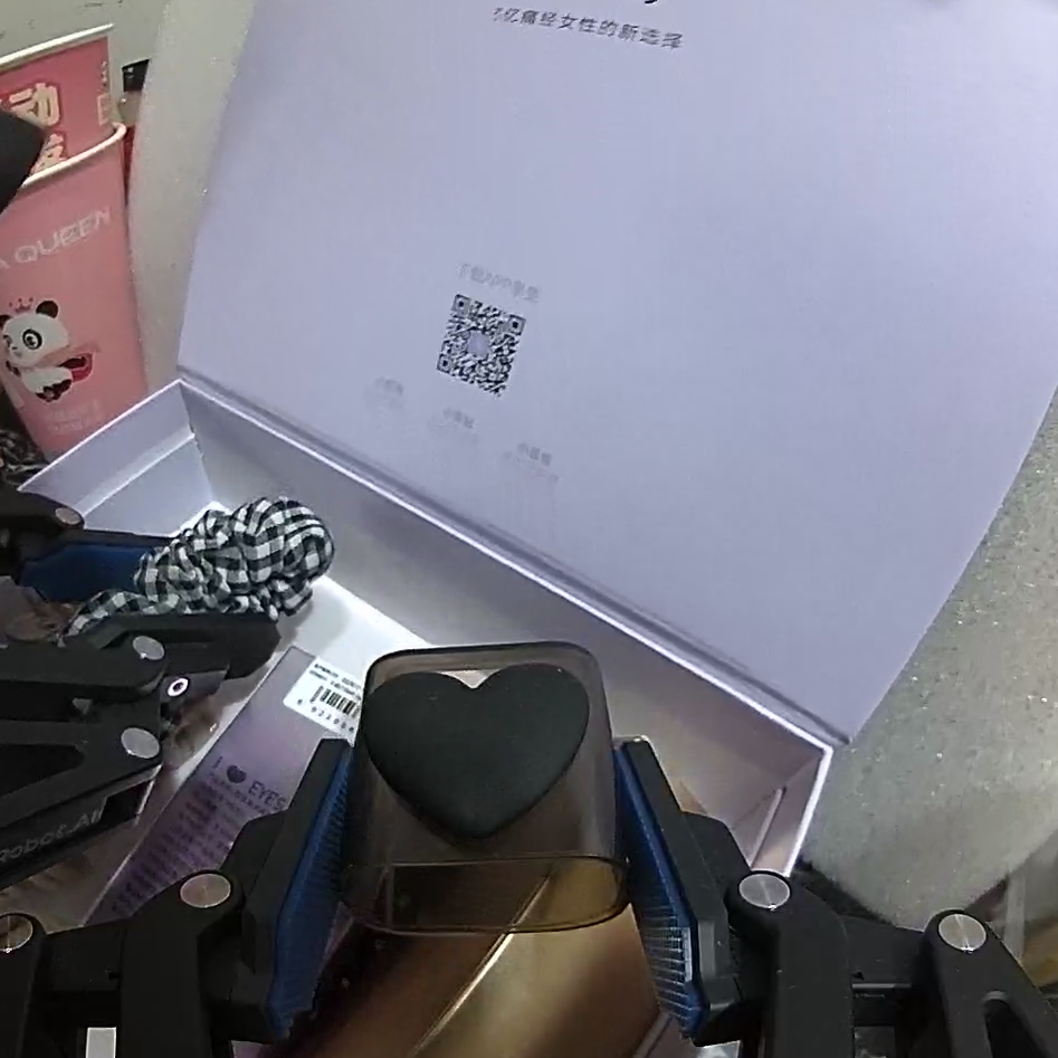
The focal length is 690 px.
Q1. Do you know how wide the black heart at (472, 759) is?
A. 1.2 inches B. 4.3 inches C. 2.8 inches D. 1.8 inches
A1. A

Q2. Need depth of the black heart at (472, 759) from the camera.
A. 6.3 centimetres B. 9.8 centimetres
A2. B

